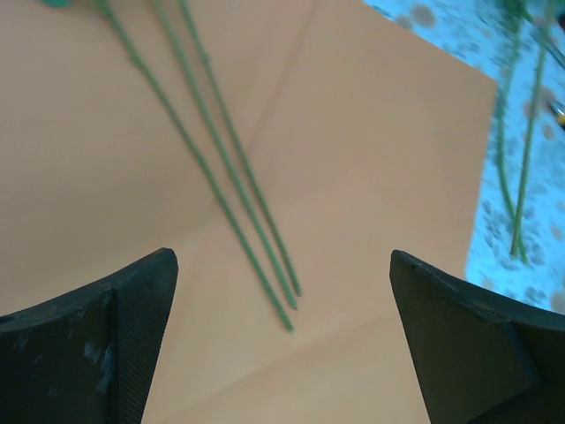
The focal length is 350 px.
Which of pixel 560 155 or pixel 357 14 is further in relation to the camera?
pixel 560 155

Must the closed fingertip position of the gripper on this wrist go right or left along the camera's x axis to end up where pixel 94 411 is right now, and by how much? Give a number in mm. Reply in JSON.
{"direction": "left", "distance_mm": 48}

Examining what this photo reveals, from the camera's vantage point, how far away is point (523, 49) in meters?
0.512

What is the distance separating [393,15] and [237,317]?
17.01 inches

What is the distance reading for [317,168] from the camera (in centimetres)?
37.1

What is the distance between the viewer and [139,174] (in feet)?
1.051

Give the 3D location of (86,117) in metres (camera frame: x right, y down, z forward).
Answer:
(-0.180, -0.089, 0.321)

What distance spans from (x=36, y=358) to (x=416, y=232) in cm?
37.5

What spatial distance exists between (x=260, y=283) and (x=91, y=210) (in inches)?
6.48

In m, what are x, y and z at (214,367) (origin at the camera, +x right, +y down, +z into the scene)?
(-0.056, 0.133, 0.296)

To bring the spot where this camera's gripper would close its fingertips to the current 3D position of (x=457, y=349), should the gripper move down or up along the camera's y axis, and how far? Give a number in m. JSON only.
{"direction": "down", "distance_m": 0.017}

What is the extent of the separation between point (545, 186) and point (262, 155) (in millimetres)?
383

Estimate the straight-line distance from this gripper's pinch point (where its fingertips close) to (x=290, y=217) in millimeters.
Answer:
200

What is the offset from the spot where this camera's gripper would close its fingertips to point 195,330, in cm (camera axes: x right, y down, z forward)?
(-7.4, 8.4, 15.0)

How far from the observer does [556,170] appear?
46.6cm

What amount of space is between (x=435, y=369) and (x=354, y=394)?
9.92 inches

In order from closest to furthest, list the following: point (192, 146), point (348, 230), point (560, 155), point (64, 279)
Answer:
point (64, 279) < point (192, 146) < point (348, 230) < point (560, 155)

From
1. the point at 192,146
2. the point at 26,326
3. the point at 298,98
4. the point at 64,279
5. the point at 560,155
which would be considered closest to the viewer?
the point at 26,326

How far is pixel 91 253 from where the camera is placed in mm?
294

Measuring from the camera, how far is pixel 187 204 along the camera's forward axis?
1.067 ft

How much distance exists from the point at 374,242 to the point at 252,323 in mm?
153

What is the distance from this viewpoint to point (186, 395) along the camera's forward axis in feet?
0.937

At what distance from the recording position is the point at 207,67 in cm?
36.6

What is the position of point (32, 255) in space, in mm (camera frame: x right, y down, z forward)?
(-203, 35, 282)

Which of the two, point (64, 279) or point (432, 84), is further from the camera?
point (432, 84)

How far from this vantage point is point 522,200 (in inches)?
17.21

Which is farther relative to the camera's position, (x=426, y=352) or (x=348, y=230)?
(x=348, y=230)
